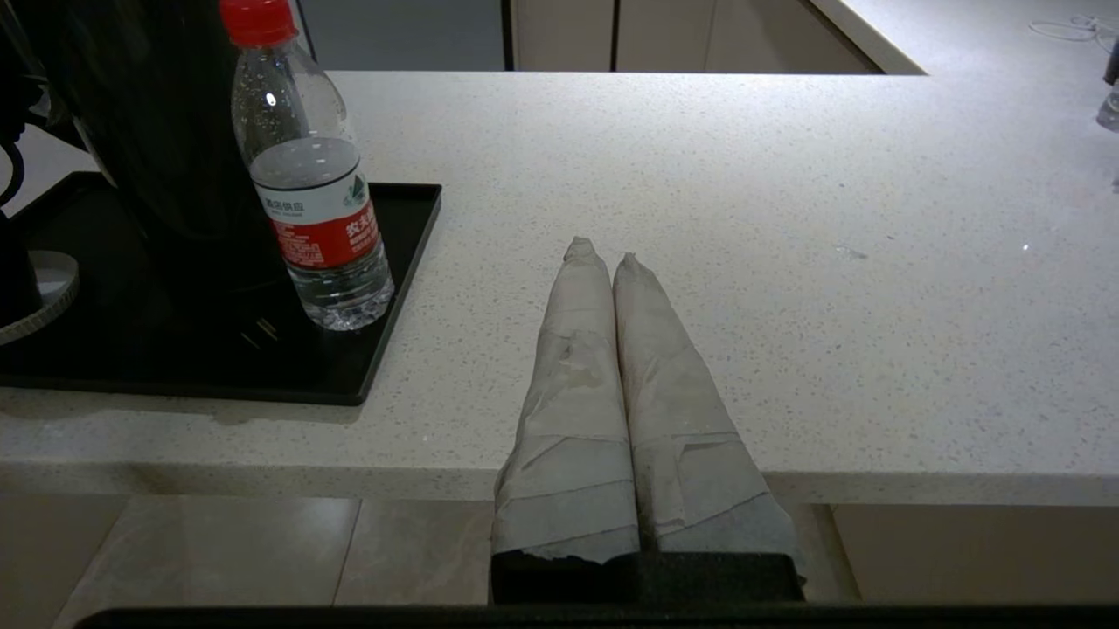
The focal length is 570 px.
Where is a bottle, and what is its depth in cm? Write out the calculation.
Location: (301, 155)
Endpoints: (251, 176), (355, 144)
Apparent size = √((355 − 251)² + (176 − 144)²) = 109 px
True size ≈ 6.1 cm
Depth = focal length × true size / apparent size = 570 × 6.1 / 109 = 31.9 cm
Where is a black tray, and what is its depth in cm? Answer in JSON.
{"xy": [126, 343], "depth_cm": 39.5}
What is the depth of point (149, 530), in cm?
111.8
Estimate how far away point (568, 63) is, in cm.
191.9
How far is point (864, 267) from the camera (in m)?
0.46
